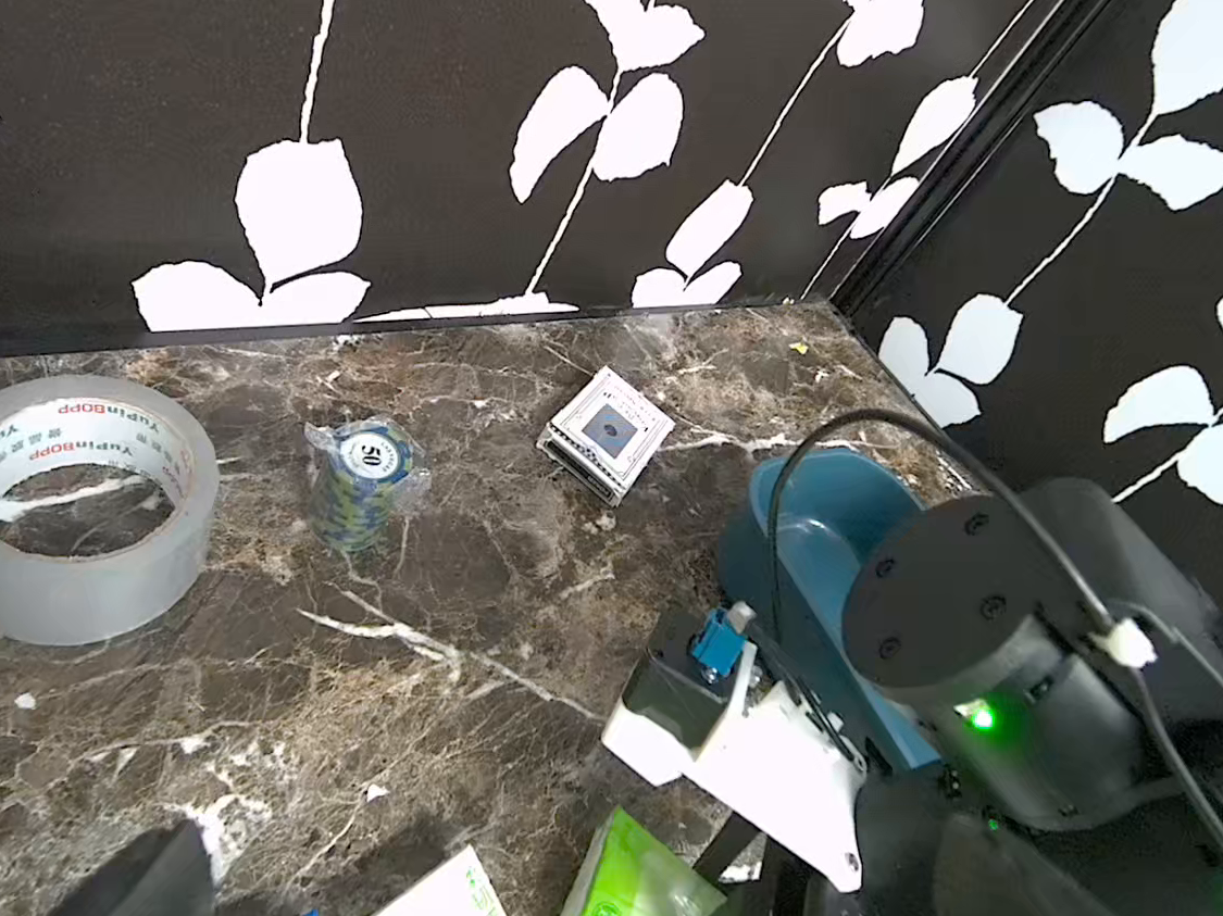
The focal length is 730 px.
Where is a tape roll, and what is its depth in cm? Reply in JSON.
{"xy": [51, 423], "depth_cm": 31.7}
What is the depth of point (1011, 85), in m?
0.724
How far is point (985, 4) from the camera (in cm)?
62.5
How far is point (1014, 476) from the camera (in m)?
0.796
